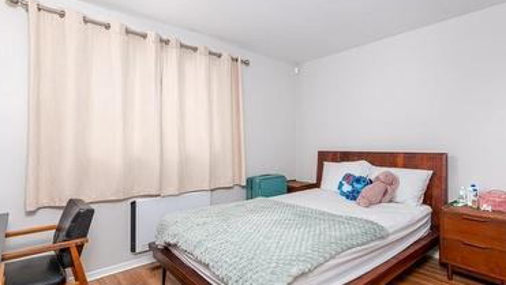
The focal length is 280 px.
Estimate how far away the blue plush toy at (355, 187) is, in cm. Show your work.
Edge pixels: (366, 176), (346, 199)
Real size: about 33.3 cm
Size in pixels = sqrt((366 - 346)^2 + (199 - 176)^2) = 30 px
Distance from the camera = focal length * real size / size in pixels = 280 * 33.3 / 30 = 310.8 cm
